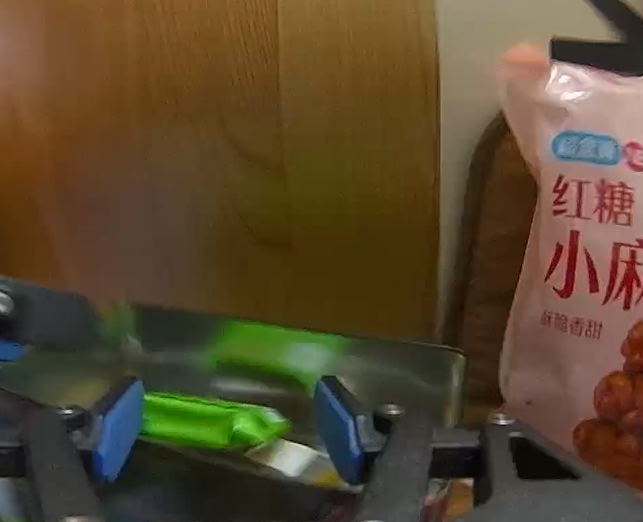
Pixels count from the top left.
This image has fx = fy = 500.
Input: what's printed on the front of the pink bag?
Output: it has big red chinese characters and a picture of round brown snacks.
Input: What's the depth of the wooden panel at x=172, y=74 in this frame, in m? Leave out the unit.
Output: 0.281
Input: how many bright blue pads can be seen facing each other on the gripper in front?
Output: there are two blue pads facing each other.
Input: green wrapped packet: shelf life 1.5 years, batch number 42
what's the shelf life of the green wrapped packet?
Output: its shelf life is 1.5 years.
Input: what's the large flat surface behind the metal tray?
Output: a brown wood-grain panel
